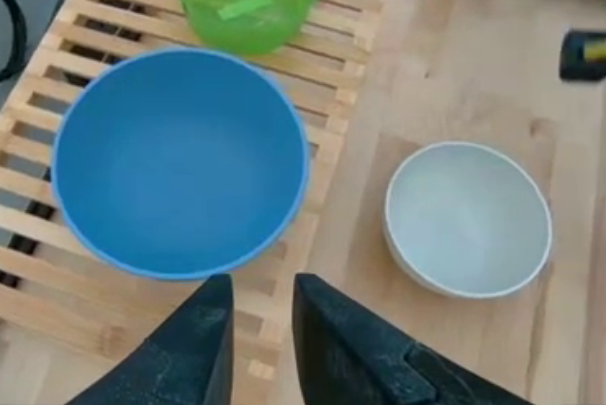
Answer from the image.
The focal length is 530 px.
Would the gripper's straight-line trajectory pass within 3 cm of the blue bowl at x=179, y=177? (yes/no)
No

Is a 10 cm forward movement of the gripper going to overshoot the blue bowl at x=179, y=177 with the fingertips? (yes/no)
No

